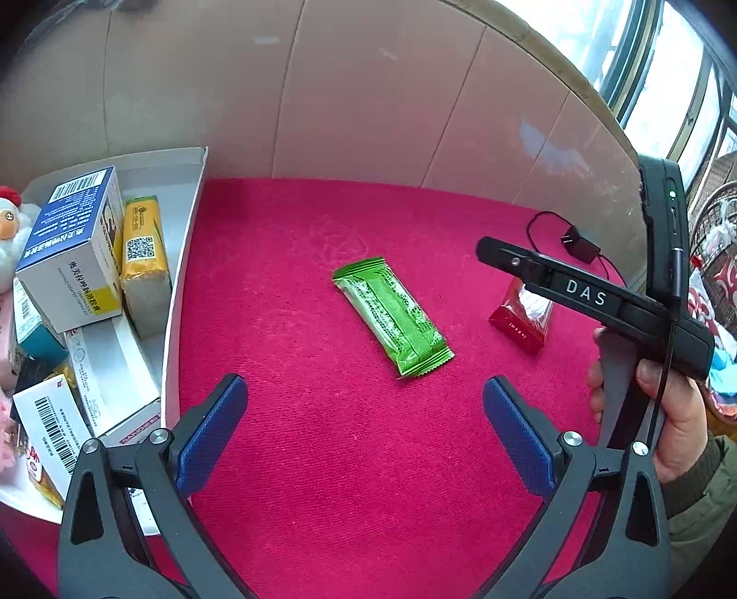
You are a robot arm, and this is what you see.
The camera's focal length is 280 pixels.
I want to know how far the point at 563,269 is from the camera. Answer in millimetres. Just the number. 116
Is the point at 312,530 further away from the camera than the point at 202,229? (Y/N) N
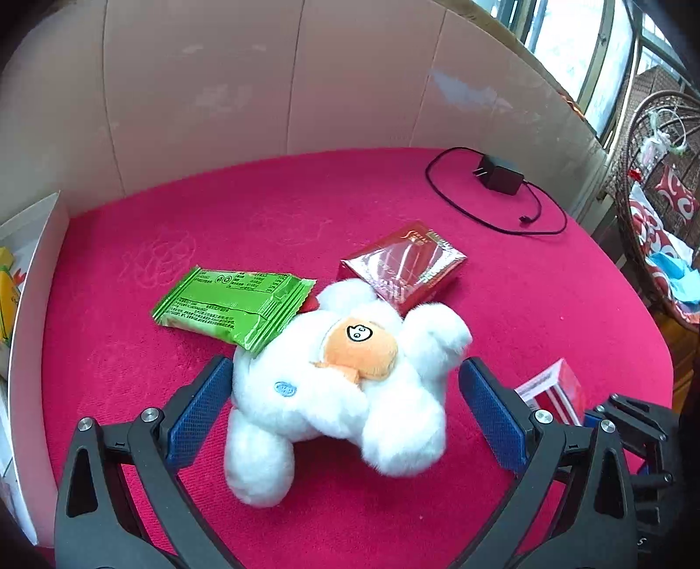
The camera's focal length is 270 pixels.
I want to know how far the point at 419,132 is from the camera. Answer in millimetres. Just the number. 360
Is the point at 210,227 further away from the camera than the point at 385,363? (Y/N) Y
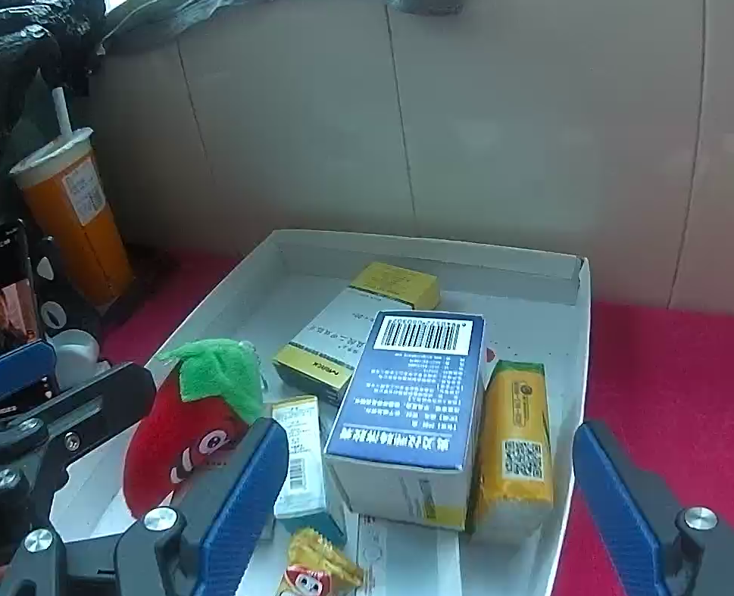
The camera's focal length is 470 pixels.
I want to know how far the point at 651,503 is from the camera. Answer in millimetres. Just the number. 70
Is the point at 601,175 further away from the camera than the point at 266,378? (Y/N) N
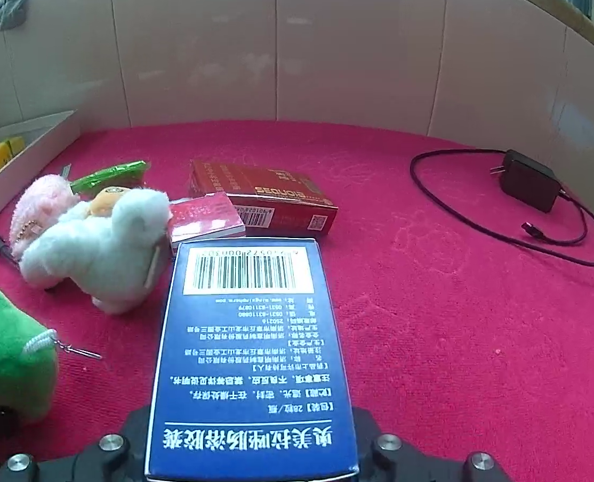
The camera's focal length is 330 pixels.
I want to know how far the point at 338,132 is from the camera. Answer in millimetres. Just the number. 373
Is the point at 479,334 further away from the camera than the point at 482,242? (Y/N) N
